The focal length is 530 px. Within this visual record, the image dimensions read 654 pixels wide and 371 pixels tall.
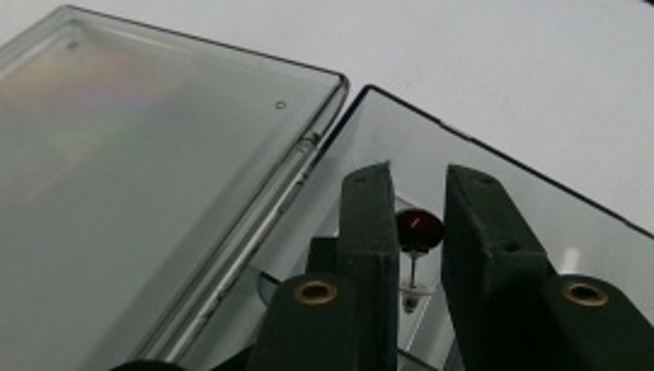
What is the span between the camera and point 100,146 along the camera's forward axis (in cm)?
19.0

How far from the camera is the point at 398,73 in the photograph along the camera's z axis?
22.9 centimetres

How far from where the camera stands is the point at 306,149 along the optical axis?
0.487 ft

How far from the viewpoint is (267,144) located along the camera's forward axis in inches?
7.74

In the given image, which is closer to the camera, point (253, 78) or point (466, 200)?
point (466, 200)

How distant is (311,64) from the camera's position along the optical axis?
0.737ft

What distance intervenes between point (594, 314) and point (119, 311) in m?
0.14

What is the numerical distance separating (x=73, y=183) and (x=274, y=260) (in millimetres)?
72

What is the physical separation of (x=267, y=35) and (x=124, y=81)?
0.06m

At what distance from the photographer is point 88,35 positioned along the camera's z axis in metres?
0.21

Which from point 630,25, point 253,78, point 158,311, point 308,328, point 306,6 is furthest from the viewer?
point 630,25

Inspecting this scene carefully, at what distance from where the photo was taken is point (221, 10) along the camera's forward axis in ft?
0.76

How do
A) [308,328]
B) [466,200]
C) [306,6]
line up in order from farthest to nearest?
[306,6], [466,200], [308,328]

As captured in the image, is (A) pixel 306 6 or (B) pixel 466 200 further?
(A) pixel 306 6

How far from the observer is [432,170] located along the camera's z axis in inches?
6.91

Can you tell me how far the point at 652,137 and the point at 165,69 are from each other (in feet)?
0.71

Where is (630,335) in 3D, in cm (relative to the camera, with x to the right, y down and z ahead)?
(3.7, 1.8, 6.1)

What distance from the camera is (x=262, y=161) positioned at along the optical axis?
193mm

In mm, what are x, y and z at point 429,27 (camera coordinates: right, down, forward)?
(49, -75, 247)

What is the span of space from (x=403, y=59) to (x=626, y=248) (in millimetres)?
123

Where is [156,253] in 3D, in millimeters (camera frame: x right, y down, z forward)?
(-54, 22, 172)

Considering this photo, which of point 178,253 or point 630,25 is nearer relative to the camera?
point 178,253

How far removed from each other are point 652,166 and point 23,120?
253mm
